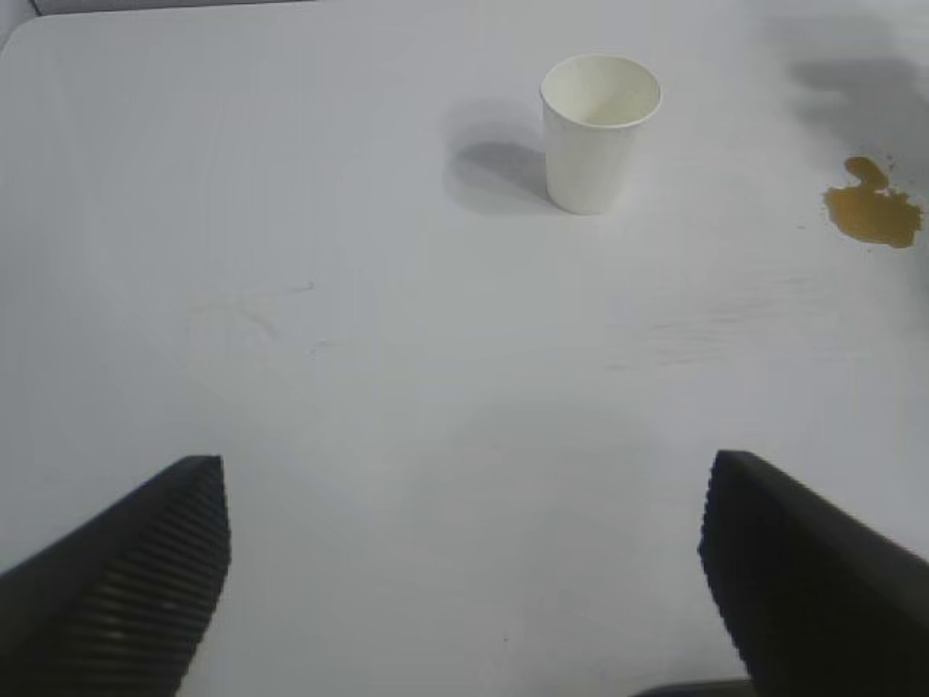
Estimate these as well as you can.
> Is the cup under 0.029 m wide? (yes/no)
no
> The stain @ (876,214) stays where it is. Does the cup need to be moved left or right to reach it?
right
> Relative to where the stain is in the frame, is the cup up or down?
up
